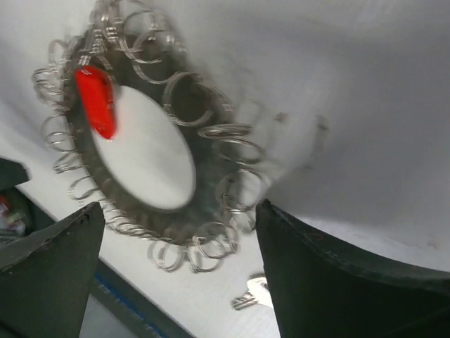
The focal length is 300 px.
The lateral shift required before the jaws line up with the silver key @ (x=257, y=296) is 4.8 cm to the right.
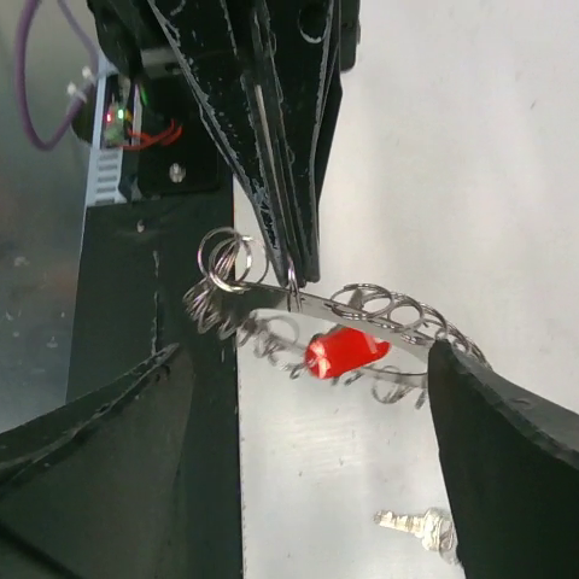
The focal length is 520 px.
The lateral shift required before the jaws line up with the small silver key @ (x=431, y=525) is 8.0 cm to the right.
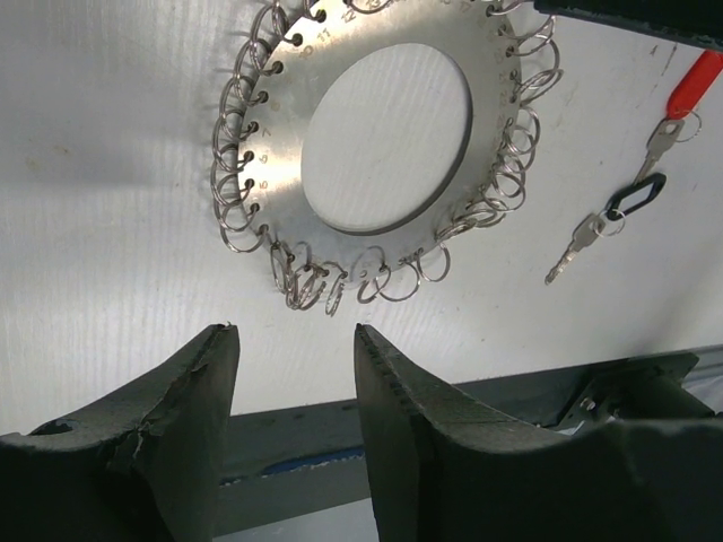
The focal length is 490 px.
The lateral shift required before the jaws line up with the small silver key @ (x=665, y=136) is 19.7 cm to the right.
